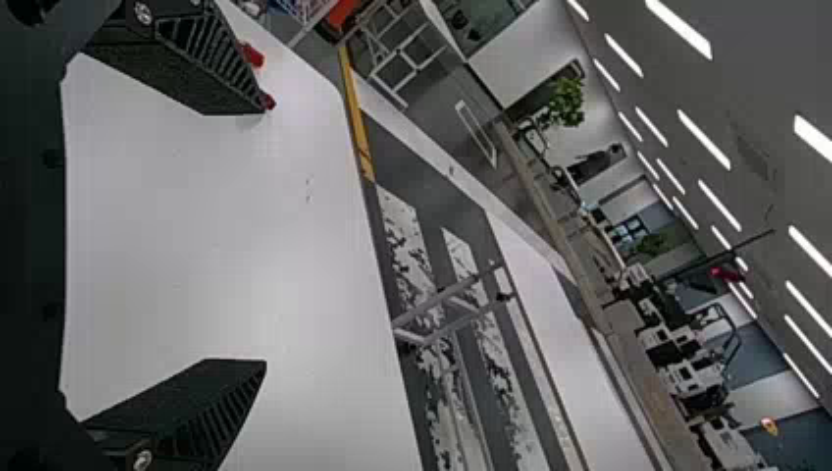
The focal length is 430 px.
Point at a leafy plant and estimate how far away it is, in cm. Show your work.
Pixel: (564, 114)
Endpoints: (561, 77), (561, 124)
Size in the image = 124 - 77 = 47 px
Actual size ≈ 81.0 cm
Distance from the camera = focal length * actual size / size in the image = 430 * 81.0 / 47 = 741.1 cm
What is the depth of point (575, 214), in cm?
732.6
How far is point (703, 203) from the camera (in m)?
7.27
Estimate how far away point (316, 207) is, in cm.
65.9
